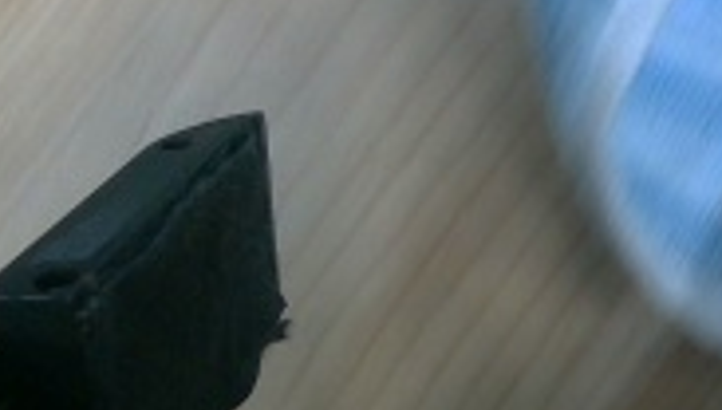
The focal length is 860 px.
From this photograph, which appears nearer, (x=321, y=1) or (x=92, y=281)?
(x=92, y=281)

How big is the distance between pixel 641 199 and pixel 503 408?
3.6 cm

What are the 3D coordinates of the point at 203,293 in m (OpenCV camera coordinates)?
(-0.014, 0.008, 0.086)

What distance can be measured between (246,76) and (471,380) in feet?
0.184

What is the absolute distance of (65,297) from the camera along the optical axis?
7.0 cm

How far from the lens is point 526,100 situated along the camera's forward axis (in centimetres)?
12.3

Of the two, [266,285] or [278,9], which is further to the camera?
[278,9]

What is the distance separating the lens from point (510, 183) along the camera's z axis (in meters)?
0.124

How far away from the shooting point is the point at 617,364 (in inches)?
4.76

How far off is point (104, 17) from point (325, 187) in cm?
4.3

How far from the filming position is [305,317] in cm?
13.1

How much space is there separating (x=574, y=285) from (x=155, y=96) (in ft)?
0.226

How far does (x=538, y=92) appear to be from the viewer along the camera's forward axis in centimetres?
12.3

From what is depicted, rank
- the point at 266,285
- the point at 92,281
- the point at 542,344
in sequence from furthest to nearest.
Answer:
the point at 542,344 > the point at 266,285 > the point at 92,281

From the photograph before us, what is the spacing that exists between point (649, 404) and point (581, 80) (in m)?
0.048

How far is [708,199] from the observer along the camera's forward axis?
0.374ft

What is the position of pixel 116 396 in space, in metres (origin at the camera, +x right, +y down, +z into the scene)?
(-0.018, 0.015, 0.073)

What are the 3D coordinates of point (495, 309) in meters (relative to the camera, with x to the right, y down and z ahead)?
(0.020, 0.015, 0.125)

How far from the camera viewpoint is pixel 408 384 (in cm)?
12.8

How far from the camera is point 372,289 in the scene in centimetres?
12.9

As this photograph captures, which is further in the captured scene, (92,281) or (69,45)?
(69,45)

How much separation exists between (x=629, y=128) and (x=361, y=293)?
46 millimetres

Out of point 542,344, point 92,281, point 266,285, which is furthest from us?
point 542,344
